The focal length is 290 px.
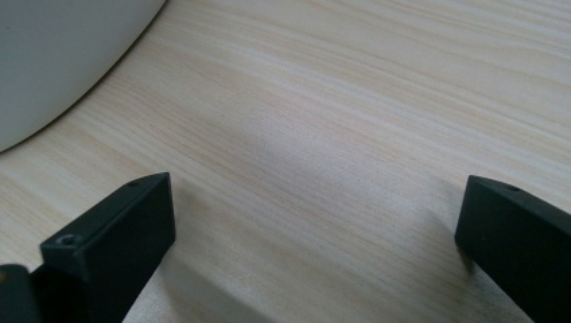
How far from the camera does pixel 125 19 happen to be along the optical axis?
0.130 meters

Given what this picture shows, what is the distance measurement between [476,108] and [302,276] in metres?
0.101

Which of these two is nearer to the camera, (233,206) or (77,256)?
(77,256)

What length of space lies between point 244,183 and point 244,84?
48 mm

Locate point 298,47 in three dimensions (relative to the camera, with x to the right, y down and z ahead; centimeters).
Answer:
(0.6, -5.4, 14.0)

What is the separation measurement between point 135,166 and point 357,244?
8.8cm

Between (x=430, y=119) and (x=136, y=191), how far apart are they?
112 millimetres

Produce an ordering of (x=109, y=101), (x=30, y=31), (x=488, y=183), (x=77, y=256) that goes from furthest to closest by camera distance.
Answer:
(x=109, y=101), (x=30, y=31), (x=488, y=183), (x=77, y=256)

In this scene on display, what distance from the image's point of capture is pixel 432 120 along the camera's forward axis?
12.1 centimetres

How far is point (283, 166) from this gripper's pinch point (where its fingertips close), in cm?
1.0

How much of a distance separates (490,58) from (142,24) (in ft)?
0.543

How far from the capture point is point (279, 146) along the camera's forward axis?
116 mm

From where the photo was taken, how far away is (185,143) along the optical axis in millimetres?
117

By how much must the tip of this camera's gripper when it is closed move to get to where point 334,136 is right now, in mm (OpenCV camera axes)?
(11, -16, 6)

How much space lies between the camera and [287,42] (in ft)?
0.463

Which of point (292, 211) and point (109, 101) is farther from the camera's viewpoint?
point (109, 101)

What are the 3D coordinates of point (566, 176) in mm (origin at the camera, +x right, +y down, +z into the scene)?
(106, 6, 109)

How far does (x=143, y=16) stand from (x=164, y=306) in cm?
12.7

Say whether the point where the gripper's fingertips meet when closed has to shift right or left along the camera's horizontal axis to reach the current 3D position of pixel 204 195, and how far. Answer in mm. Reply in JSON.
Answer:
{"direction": "left", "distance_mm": 39}

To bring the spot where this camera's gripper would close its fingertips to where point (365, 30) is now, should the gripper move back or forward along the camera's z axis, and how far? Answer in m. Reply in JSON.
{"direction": "forward", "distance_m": 0.032}

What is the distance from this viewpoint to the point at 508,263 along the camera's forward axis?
69 millimetres

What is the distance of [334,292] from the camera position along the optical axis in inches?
3.65

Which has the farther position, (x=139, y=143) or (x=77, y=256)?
(x=139, y=143)

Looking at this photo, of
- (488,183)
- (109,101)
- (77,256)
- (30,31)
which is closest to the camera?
(77,256)

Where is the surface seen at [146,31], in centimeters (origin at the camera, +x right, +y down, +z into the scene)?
(-6.9, -6.5, 14.5)

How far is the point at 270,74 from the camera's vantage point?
13.2 cm

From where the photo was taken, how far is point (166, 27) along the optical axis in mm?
146
